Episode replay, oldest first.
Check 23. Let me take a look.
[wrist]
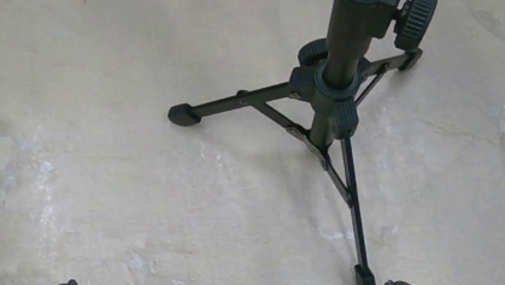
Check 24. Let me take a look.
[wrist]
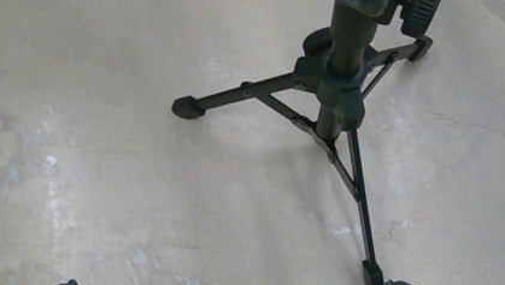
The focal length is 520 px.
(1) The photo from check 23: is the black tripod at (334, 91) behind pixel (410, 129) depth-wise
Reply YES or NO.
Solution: NO
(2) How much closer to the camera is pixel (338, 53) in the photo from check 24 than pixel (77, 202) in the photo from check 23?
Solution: 108 mm
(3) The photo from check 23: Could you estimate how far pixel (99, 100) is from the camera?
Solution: ~358 mm
